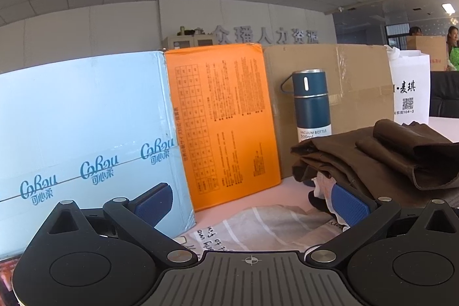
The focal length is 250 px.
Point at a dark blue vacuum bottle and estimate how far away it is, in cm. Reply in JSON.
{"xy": [311, 104], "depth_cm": 41.9}
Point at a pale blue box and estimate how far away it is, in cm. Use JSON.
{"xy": [78, 135], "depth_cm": 22.9}
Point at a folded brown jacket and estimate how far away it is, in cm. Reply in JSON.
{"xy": [393, 162], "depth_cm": 23.2}
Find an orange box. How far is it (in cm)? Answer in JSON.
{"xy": [222, 126], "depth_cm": 41.7}
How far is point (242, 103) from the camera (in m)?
0.430
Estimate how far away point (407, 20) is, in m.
4.781
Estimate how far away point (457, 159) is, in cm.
17.7
